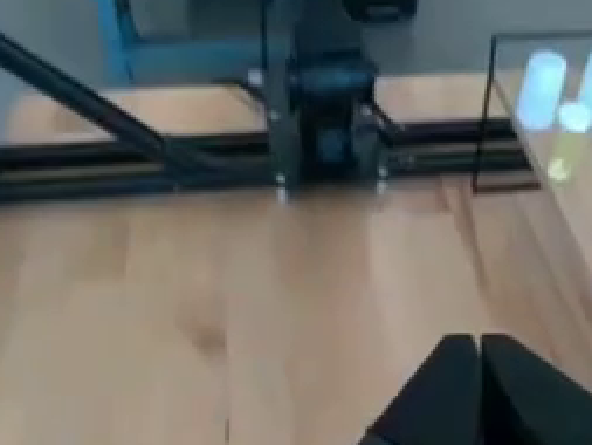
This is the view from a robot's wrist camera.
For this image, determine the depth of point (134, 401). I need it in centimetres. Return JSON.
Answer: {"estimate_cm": 64.2}
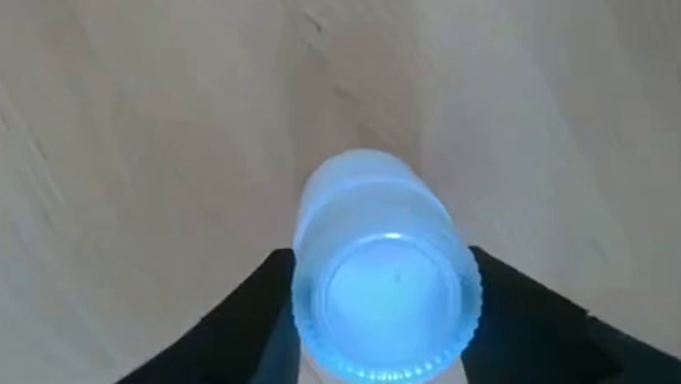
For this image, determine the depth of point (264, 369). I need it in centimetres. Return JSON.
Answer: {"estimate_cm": 6.7}
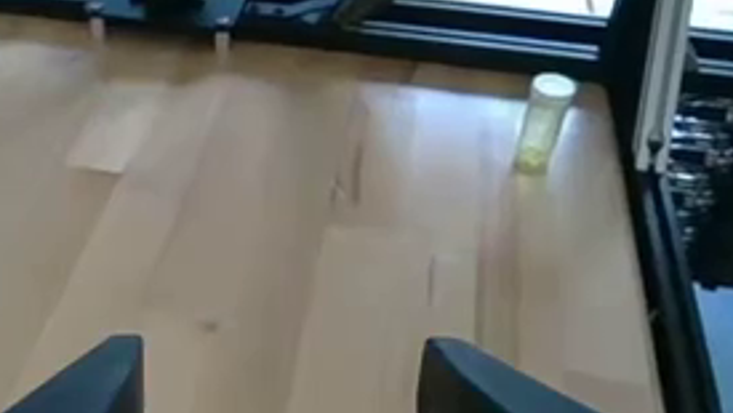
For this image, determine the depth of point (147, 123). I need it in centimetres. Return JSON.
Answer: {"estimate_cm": 62.1}
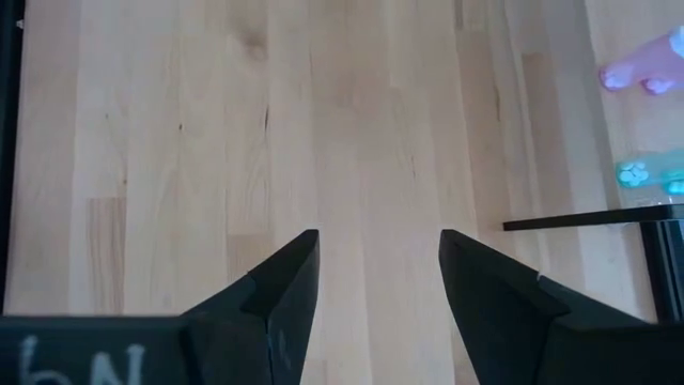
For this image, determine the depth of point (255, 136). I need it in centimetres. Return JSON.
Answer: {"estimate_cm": 37.3}
